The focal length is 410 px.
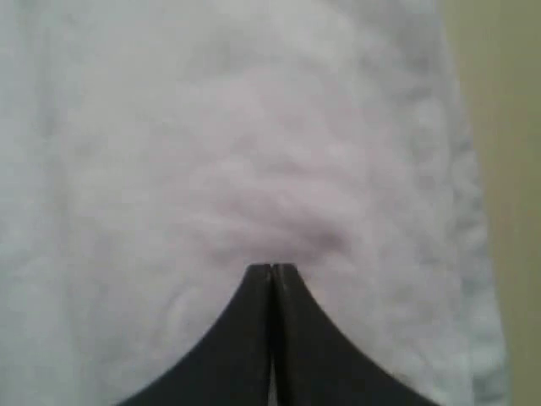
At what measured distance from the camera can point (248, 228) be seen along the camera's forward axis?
13.1 cm

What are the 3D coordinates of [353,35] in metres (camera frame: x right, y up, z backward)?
(0.028, 0.048, -0.136)

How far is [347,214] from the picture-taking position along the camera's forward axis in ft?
0.44

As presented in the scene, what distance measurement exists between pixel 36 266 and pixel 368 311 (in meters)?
0.10

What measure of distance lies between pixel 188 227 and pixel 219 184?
1.7 cm

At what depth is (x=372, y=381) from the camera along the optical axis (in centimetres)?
6.4

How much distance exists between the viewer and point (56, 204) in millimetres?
127

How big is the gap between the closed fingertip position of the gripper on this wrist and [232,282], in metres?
0.02

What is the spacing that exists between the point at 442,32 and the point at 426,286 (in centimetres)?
8.3

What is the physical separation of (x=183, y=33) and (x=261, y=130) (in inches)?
1.55

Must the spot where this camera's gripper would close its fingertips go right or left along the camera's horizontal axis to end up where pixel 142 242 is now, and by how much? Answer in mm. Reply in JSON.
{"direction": "left", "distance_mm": 41}

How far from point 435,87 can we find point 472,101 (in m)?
0.01

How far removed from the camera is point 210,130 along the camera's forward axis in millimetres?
132

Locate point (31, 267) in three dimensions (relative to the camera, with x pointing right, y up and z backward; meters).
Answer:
(-0.071, -0.025, -0.126)

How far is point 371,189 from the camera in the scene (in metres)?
0.14

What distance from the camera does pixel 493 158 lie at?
138 millimetres

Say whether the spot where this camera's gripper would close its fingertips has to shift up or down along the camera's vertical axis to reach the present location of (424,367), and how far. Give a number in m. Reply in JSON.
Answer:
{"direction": "down", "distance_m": 0.026}

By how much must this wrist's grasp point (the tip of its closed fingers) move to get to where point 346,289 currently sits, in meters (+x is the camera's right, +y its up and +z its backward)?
(0.023, -0.002, -0.013)

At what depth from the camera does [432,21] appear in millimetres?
138

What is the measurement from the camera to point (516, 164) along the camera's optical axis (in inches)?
5.47

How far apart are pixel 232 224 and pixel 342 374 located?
0.232 ft

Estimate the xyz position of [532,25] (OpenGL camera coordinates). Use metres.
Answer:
(0.089, 0.053, -0.141)
